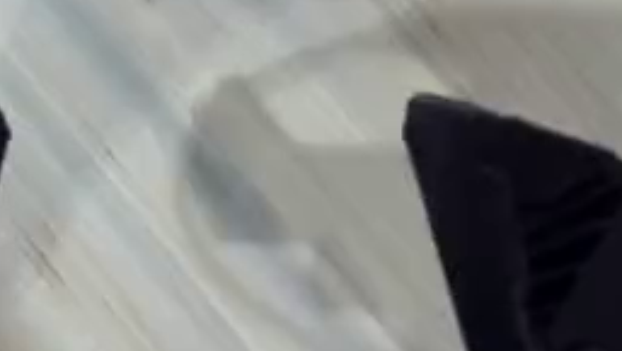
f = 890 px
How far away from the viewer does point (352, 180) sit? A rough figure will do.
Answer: 40 centimeters
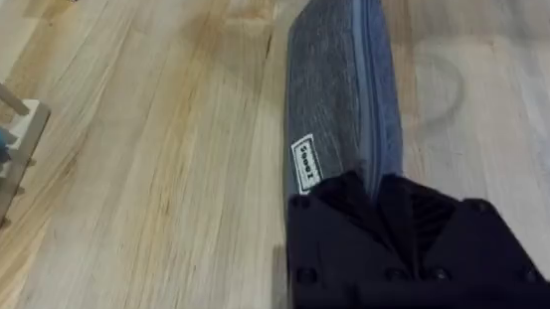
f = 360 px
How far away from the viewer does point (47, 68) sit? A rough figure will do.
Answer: 33 centimeters
